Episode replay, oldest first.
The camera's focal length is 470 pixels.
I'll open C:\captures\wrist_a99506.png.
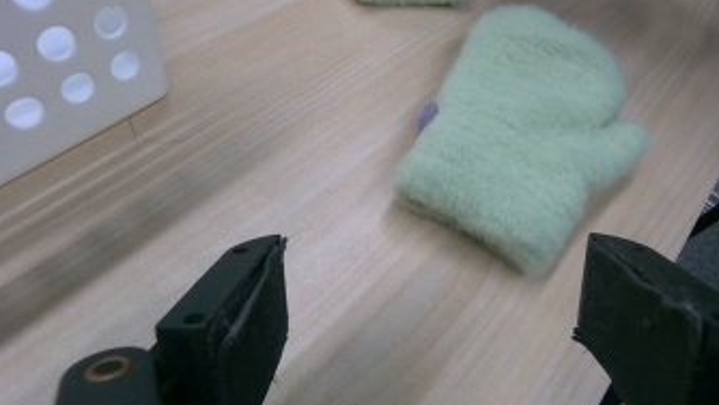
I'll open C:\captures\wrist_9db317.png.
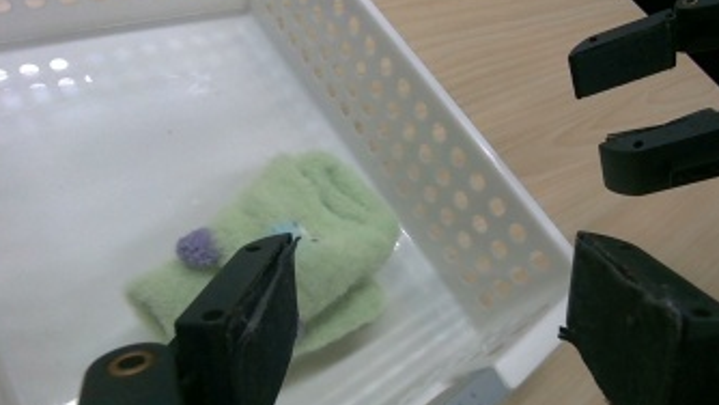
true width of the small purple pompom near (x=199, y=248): 0.015 meters
